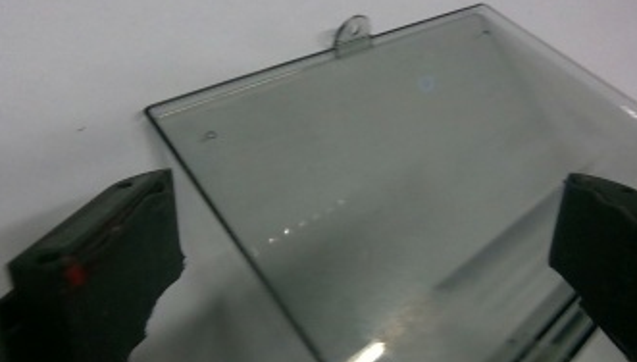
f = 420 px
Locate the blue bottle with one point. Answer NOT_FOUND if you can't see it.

NOT_FOUND

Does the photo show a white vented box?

no

What's the camera's distance to point (347, 81)? Report lengths in centimetres. Just the number.

17.5

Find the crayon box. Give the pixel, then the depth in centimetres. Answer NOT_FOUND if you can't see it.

NOT_FOUND

From the camera, how far is point (491, 137)? Report lengths in centimetres. Just the number.

19.1

How far away from the viewer does the lid at (420, 128) sit? Report lengths in centimetres. Just the number. Answer NOT_FOUND if you can't see it.

17.8

